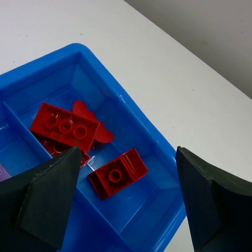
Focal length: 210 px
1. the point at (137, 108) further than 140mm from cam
Yes
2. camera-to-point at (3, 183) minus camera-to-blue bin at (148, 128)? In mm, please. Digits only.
-121
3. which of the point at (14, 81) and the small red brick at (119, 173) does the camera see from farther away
small red brick at (119, 173)
